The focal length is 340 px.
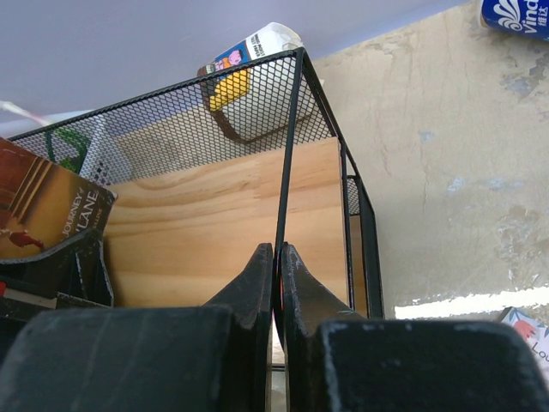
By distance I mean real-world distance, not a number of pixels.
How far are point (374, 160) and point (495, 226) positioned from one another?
0.484 ft

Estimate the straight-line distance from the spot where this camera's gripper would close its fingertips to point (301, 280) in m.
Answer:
0.051

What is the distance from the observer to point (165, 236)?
0.271 m

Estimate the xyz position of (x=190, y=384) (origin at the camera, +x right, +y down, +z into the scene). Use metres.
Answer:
(-0.008, 0.015, 0.030)

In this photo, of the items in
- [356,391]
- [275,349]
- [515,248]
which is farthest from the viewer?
[515,248]

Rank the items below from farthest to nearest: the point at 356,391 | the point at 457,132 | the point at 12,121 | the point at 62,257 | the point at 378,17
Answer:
the point at 12,121, the point at 378,17, the point at 457,132, the point at 62,257, the point at 356,391

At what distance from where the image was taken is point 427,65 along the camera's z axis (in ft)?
1.397

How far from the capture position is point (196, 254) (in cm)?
25.3

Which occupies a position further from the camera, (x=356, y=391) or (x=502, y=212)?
(x=502, y=212)

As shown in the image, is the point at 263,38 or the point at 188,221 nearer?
the point at 188,221

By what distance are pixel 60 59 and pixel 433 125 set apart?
1.682 ft

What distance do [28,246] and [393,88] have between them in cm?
42.3

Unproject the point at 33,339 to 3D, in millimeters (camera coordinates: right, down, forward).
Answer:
(-24, 12, 32)

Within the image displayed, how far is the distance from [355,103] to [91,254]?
0.356 m

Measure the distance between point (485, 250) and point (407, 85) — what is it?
0.737ft

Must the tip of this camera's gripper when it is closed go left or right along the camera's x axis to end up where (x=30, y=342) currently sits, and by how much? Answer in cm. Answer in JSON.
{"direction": "left", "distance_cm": 2.2}

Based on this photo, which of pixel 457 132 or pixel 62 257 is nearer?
pixel 62 257

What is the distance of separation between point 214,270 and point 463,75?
1.228ft

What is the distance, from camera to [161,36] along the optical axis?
45.2cm

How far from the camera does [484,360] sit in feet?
0.100

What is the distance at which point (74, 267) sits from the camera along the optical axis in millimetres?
245

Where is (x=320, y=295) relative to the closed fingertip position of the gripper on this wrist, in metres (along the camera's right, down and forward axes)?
(0.012, 0.004, -0.061)

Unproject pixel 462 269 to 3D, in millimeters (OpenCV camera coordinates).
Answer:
(179, 58, 331)

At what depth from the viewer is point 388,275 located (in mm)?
355

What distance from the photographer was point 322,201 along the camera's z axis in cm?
22.7

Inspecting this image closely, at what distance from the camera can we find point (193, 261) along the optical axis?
25.2cm

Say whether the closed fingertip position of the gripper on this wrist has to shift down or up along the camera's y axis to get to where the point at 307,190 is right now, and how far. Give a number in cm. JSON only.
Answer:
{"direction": "up", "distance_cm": 3.3}
